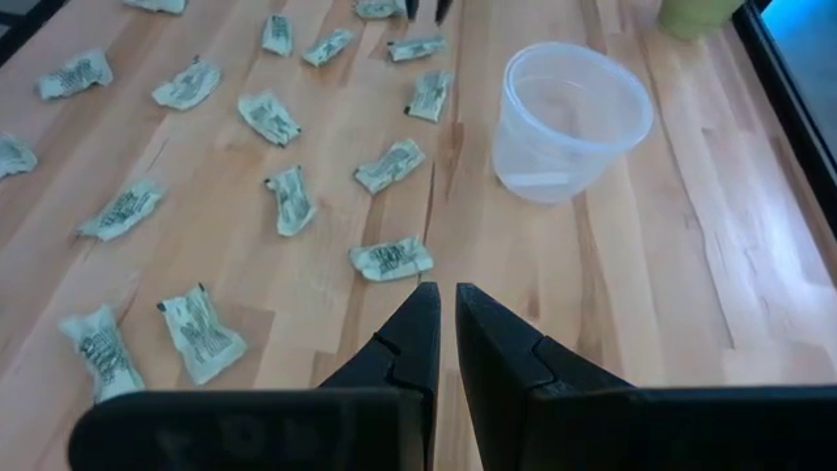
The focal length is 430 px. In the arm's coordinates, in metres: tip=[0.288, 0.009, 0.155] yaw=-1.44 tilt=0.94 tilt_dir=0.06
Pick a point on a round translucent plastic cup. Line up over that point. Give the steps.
Round translucent plastic cup: pixel (577, 113)
Going straight down, the gripper lands at: (409, 420)
Error right in the image ~ 0.134 m
Error up in the image ~ 0.228 m
Image right, in the arm's axes = (cos(yaw), sin(yaw)) = (cos(-1.44), sin(-1.44)) = (0.130, -0.991)
Image up, in the arm's axes = (-sin(yaw), cos(yaw)) = (0.991, 0.130)
Move = error right * image right + error up * image up = 0.134 * (0.130, -0.991) + 0.228 * (0.991, 0.130) = (0.243, -0.103) m
Goal = tip + move = (0.288, 0.009) + (0.243, -0.103) = (0.531, -0.094) m
Length of the move = sqrt(0.243**2 + (-0.103)**2) = 0.264 m
Lined up already (within 0.02 m)? 0.264 >= 0.02, so no
